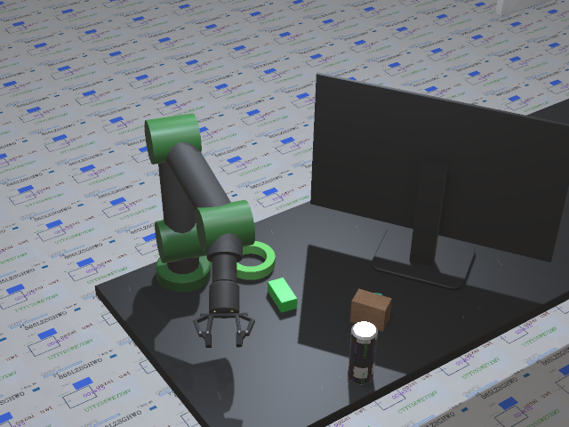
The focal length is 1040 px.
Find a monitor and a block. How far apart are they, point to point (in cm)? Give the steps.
Monitor: pixel (437, 176), depth ≈ 227.2 cm
Block: pixel (282, 294), depth ≈ 230.1 cm
Gap in the image plane ≈ 42.9 cm
Depth gap = 230.1 − 227.2 = 2.9 cm
Total distance = √(gap in the image plane² + depth gap²) = √(42.9² + 2.9²) = 43.0 cm
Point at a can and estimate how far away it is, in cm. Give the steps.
Location: (362, 352)
Opposite edges: (350, 351), (374, 354)
Span in pixels = √((374 − 350)² + (354 − 351)²) = 24 px
True span ≈ 5.0 cm
Distance = focal length × true span / span in pixels = 1040 × 5.0 / 24 = 216.7 cm
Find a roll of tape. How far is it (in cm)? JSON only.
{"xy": [260, 269], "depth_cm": 237.9}
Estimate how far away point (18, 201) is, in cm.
380.7
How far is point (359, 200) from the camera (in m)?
2.42
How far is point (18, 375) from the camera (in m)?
3.11
